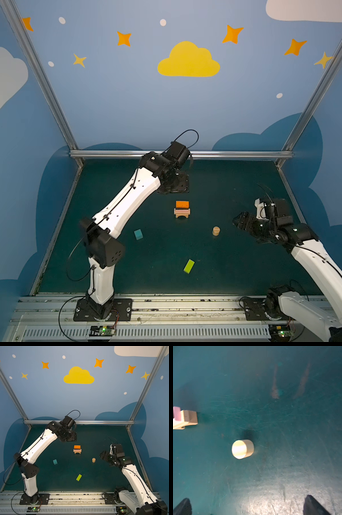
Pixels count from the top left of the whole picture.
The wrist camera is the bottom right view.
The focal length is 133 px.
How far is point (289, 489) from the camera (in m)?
0.22
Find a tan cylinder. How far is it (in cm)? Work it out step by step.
Location: (242, 449)
Edge pixels: (231, 450), (254, 448)
Size in the image = √((254 − 231)² + (450 − 448)²) = 23 px
True size ≈ 4.2 cm
Distance = focal length × true size / size in the image = 133 × 4.2 / 23 = 24.3 cm
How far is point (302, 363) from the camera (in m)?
0.21
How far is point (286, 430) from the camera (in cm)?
22.3
